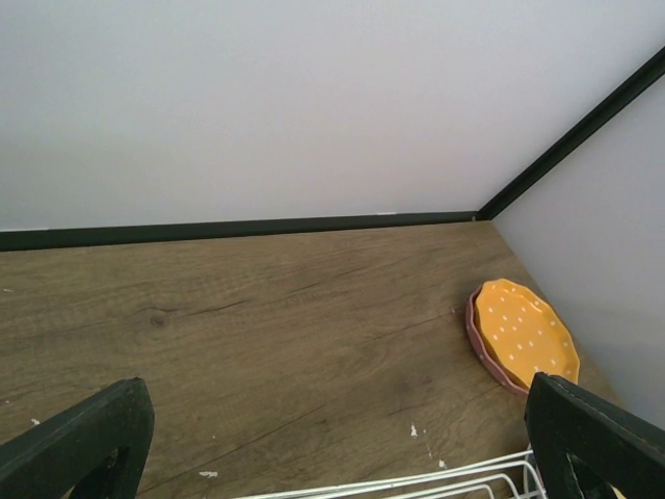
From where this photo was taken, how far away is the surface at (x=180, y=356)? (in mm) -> Roughly 378 millimeters.
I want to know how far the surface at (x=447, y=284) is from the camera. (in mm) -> Approximately 668 millimeters.
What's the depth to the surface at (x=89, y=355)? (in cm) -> Depth: 34.0 centimeters.
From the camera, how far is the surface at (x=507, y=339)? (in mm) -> 618 millimeters from the camera.
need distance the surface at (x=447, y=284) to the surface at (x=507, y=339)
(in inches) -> About 4.9 inches.
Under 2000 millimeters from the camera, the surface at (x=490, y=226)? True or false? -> True
